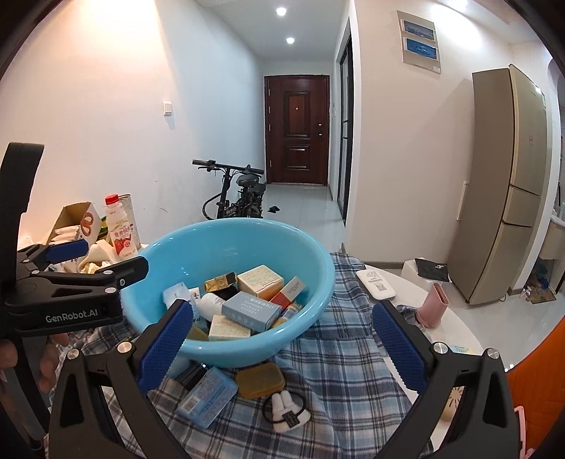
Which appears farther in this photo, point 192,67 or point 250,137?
point 250,137

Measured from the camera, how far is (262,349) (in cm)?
17.6

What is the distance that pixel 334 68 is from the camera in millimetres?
2516

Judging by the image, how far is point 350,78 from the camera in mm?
1791

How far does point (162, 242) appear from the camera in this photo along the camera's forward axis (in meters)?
0.34

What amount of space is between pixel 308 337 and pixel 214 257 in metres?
0.23

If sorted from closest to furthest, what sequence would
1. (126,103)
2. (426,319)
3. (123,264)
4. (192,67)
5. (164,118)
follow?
(123,264) → (426,319) → (126,103) → (164,118) → (192,67)

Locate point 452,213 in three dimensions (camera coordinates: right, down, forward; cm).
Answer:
(137.9, -20.5, 134.6)

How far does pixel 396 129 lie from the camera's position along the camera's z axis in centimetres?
117.7

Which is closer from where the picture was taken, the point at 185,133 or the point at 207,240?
the point at 207,240

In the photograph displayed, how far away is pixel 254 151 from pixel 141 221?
2.44 metres

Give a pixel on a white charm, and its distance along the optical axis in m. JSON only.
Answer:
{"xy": [286, 411], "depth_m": 0.191}

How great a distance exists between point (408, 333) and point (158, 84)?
1563 millimetres

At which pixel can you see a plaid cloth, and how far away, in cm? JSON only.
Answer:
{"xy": [339, 353], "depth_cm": 28.0}

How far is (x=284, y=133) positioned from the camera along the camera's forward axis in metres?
3.66

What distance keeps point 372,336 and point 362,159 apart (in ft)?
4.27

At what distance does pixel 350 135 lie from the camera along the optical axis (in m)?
2.17

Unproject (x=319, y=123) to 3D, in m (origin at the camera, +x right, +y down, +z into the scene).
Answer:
(0.669, -2.066, 3.486)

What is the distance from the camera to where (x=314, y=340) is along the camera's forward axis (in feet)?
1.00
